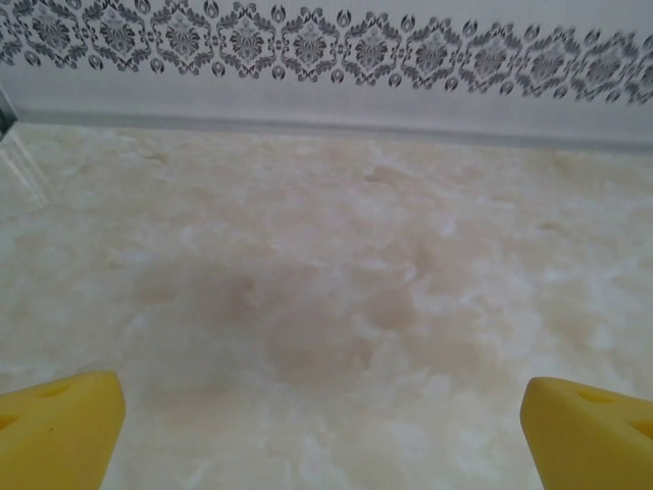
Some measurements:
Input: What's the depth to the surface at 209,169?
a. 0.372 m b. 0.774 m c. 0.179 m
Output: a
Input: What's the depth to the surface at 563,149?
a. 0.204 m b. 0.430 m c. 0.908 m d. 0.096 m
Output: b
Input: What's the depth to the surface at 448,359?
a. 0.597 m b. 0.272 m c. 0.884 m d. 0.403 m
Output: b
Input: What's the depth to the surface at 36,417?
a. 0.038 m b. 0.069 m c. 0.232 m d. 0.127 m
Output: b
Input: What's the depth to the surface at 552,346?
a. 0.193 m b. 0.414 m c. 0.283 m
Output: c
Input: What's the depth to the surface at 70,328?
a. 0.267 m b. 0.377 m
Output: a
